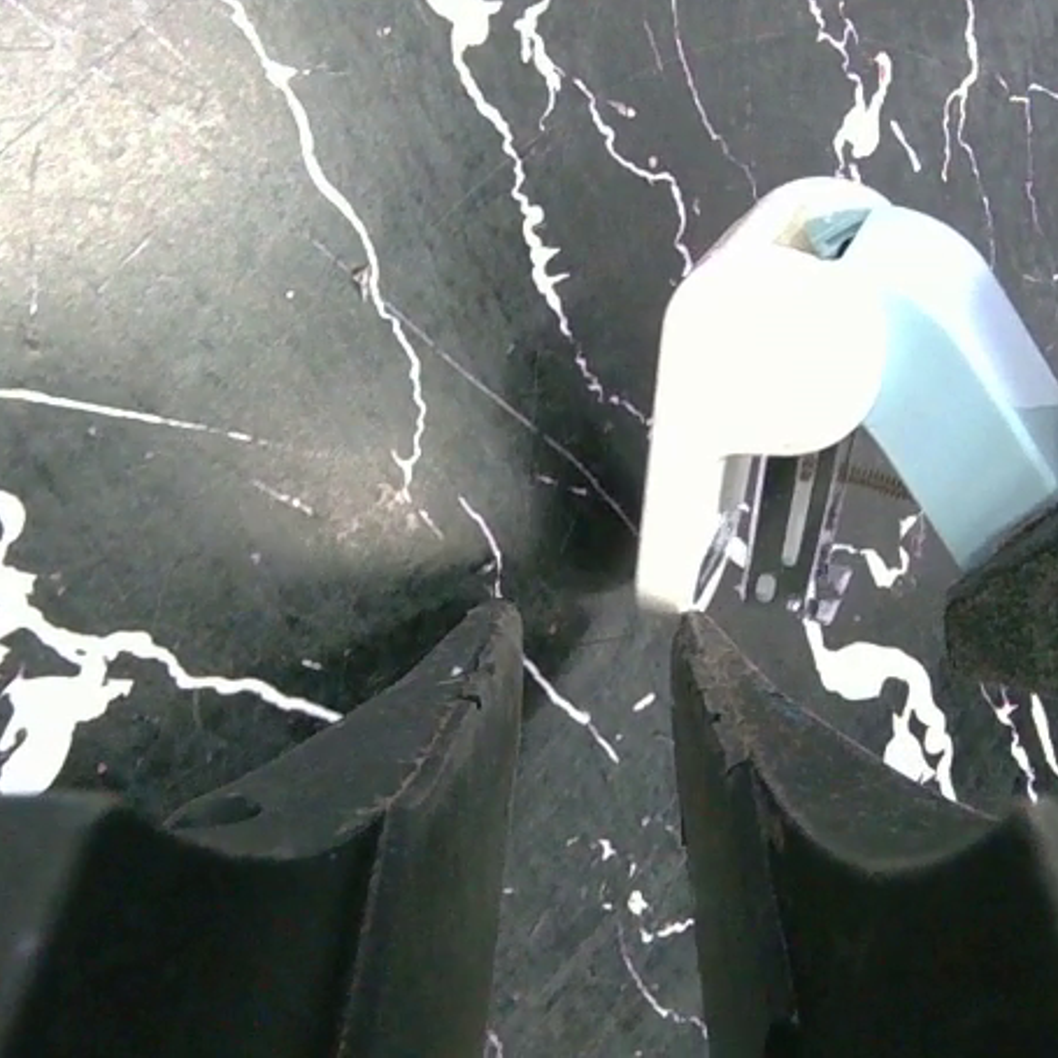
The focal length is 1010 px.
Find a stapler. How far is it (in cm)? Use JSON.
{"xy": [840, 331], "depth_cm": 11.1}
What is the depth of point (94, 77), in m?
0.117
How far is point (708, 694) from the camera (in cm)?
10.6
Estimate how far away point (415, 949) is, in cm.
7.0
